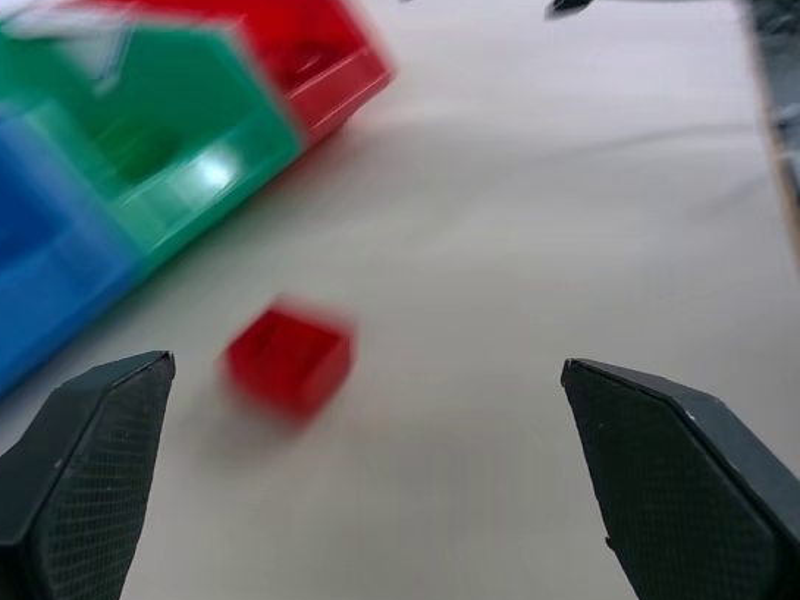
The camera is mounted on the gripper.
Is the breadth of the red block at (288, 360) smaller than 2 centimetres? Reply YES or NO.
NO
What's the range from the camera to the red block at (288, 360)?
About 7.0 inches
